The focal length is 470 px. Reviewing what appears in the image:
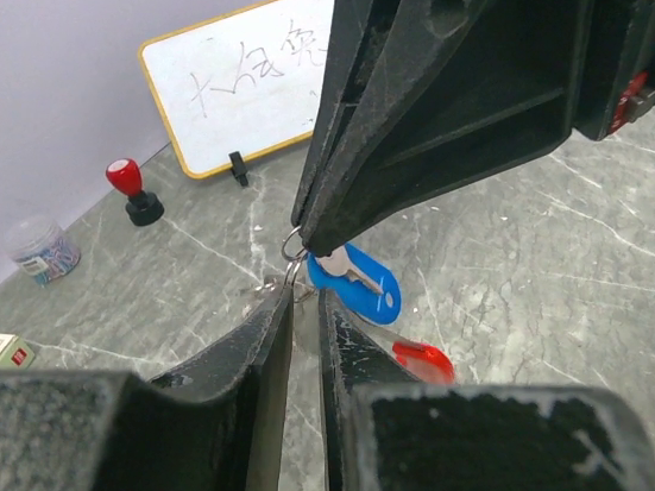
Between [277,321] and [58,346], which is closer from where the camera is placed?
[277,321]

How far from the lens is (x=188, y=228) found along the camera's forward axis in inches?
20.99

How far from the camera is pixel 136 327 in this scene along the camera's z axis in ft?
1.433

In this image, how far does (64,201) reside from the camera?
0.610m

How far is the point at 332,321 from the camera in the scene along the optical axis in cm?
11.2

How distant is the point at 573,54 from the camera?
100mm

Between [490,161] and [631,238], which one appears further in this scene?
[631,238]

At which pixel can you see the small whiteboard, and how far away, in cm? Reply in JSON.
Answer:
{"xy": [257, 82], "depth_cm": 59.7}

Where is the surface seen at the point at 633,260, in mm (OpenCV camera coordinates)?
(247, 12, 374)

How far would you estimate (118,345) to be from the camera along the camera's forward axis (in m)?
0.425

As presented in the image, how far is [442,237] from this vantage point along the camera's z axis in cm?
44.0

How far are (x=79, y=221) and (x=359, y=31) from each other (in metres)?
0.590

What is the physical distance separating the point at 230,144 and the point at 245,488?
1.740 feet

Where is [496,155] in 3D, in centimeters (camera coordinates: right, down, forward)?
(4.8, -2.6, 13.1)

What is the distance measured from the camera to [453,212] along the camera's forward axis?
1.513ft

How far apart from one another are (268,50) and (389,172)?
1.789 ft

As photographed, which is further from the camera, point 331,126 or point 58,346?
point 58,346

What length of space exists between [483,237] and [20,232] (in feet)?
1.577
